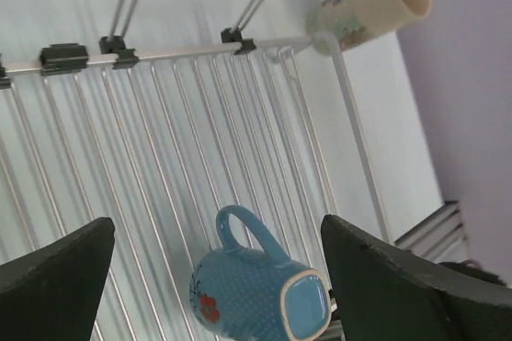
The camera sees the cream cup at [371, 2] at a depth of 17 in.
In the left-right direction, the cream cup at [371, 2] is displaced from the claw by 7 in right.
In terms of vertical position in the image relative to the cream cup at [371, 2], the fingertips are further down.
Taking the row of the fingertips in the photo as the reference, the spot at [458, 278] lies below it.
